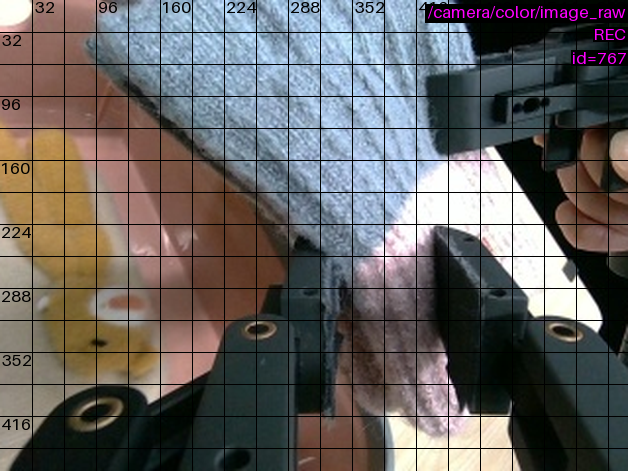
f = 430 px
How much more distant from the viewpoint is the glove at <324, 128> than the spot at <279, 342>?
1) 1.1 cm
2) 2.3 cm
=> 2)
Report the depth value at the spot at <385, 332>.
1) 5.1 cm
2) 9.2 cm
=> 2)
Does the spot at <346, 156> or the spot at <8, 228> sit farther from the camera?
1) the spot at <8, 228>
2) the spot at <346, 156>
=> 1)
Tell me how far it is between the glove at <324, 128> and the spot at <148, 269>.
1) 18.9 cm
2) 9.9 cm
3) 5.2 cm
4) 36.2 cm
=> 1)
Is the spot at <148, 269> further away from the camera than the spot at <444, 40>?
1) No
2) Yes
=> 2)
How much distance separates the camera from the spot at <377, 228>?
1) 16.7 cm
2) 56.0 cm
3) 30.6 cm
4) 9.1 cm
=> 4)
